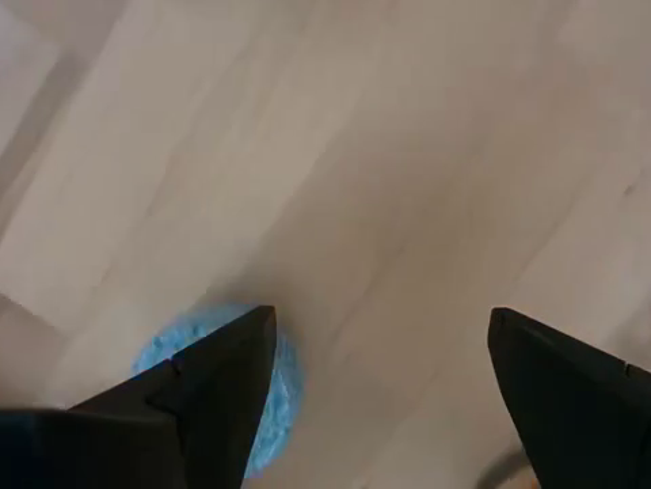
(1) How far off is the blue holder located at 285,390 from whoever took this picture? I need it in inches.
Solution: I'd say 7 inches.
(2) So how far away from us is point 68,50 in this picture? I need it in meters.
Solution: Roughly 0.18 meters from the viewpoint.
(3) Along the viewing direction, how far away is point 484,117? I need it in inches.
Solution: Estimated at 7 inches.
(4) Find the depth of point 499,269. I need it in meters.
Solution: About 0.18 meters from the camera.
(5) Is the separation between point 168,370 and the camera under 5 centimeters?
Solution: no
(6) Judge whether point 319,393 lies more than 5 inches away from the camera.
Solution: yes
